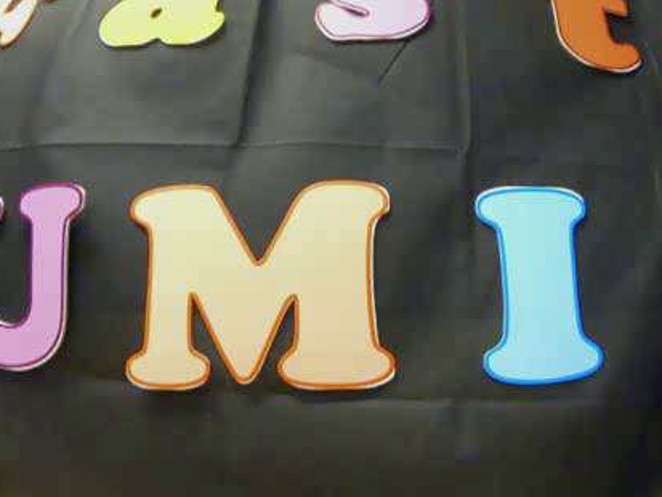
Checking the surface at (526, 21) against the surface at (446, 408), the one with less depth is the surface at (446, 408).
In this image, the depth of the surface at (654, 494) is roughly 588 mm.
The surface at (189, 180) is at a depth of 695 mm.
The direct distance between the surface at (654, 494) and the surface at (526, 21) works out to 916 mm.
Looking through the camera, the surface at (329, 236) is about 687 mm away.
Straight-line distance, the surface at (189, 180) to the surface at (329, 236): 215 mm.
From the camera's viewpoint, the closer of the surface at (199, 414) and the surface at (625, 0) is the surface at (199, 414).
